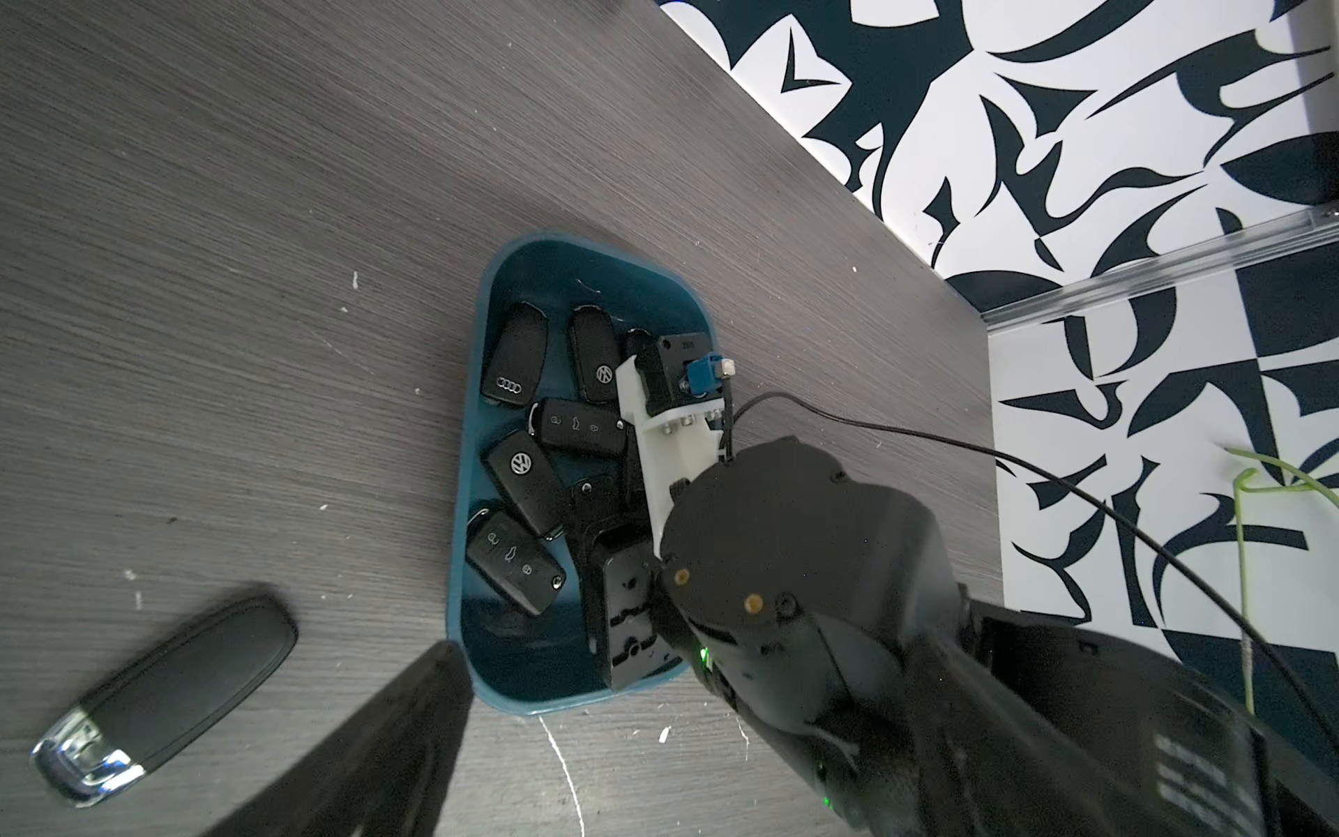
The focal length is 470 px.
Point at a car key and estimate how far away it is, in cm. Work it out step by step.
Position in the image: (509, 381)
Endpoints: (502, 403), (534, 307)
Apparent size = √((534 - 502)² + (403 - 307)²) = 101 px
Actual size ≈ 6.4 cm
Depth = focal length × actual size / apparent size = 470 × 6.4 / 101 = 29.8 cm
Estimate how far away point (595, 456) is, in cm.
32.5
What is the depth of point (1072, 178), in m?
0.608
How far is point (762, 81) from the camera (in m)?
0.544
